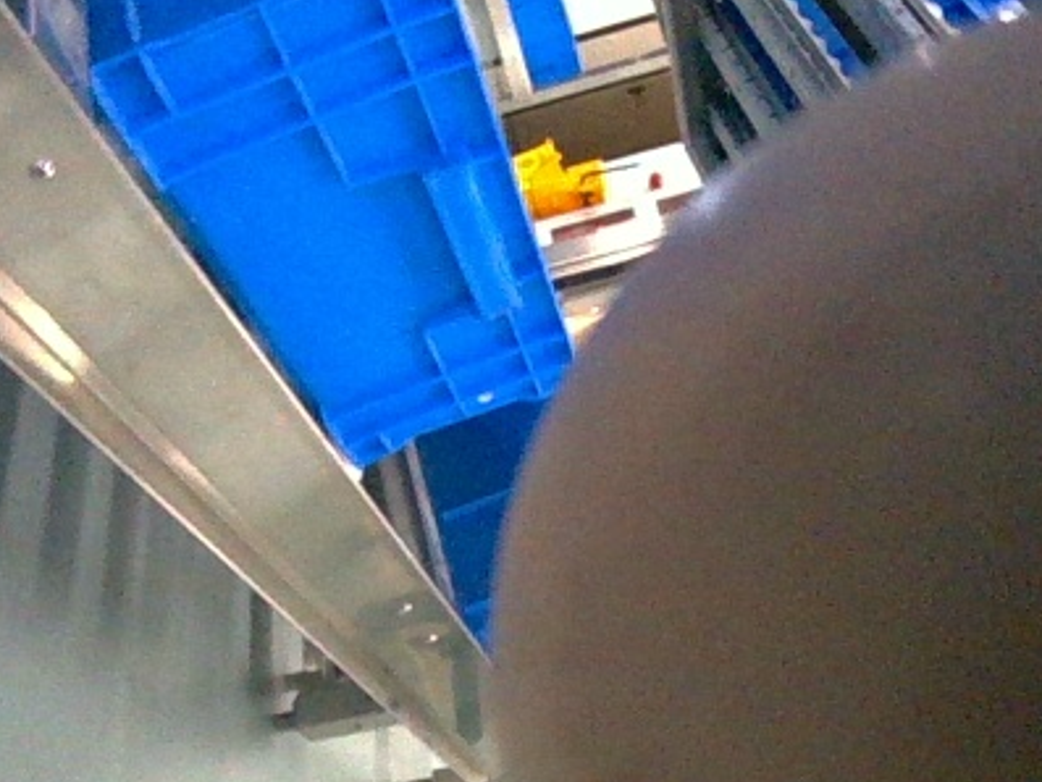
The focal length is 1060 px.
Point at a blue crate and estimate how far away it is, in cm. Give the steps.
Pixel: (292, 85)
Opposite edges: (178, 211), (490, 101)
Span in the image = √((490 - 178)² + (211 - 101)²) = 331 px
Physical span ≈ 15.0 cm
Distance from the camera = focal length × physical span / span in the image = 1060 × 15.0 / 331 = 48.0 cm
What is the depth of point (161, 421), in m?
0.49
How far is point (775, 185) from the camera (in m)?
0.07
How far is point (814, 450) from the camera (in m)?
0.06
